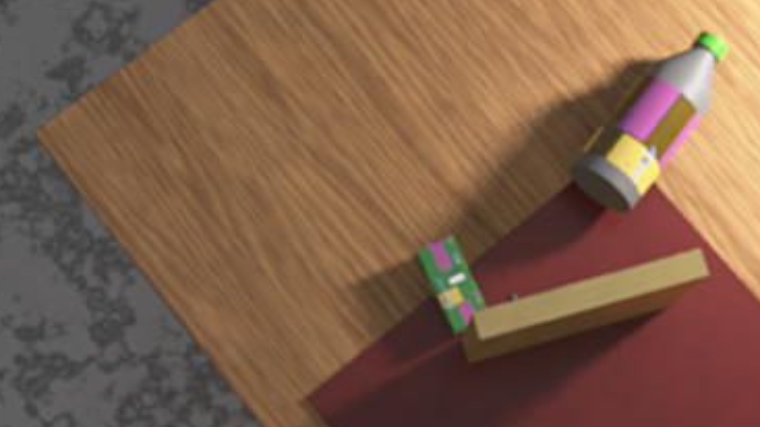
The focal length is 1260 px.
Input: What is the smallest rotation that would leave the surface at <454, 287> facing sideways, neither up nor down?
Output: 90°.
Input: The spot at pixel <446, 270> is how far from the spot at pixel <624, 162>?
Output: 183 millimeters.
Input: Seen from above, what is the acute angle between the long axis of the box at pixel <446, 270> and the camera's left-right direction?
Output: 65°.
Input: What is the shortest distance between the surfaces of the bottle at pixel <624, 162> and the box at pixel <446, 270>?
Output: 124 millimeters.
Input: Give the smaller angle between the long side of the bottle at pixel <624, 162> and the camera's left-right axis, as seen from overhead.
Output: 52°.
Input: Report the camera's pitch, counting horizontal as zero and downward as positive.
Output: 75°.
